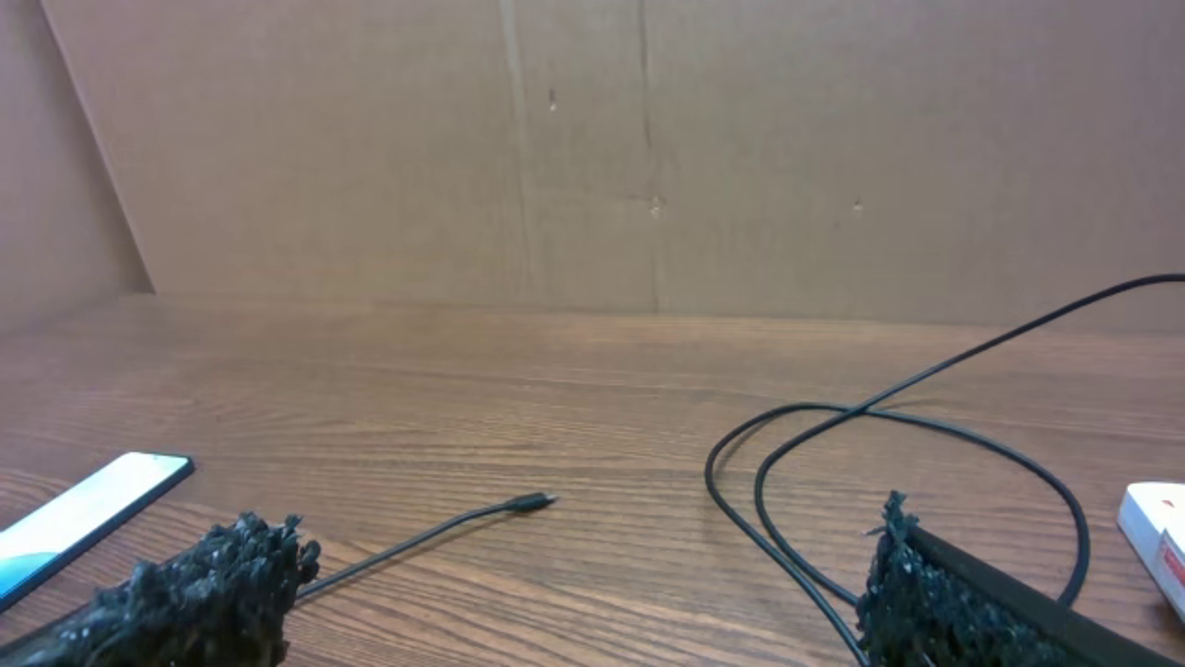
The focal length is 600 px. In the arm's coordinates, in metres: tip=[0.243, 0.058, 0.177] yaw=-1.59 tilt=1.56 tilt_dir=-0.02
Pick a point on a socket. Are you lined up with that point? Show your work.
Socket: pixel (1156, 528)
Going straight down, the gripper lands: below the image
Gap right in the image: about 0.263 m
Gap up in the image: about 0.155 m
Image right, in the arm's axes = (cos(yaw), sin(yaw)) = (cos(-1.59), sin(-1.59)) = (-0.019, -1.000)
Image up, in the arm's axes = (-sin(yaw), cos(yaw)) = (1.000, -0.019)
Move = gap right * image right + gap up * image up = 0.263 * (-0.019, -1.000) + 0.155 * (1.000, -0.019) = (0.150, -0.266) m
Goal = tip + move = (0.243, 0.058) + (0.150, -0.266) = (0.393, -0.208) m
Length of the move = sqrt(0.150^2 + (-0.266)^2) = 0.305 m
Lined up (within 0.02 m)? 0.305 >= 0.02, so no
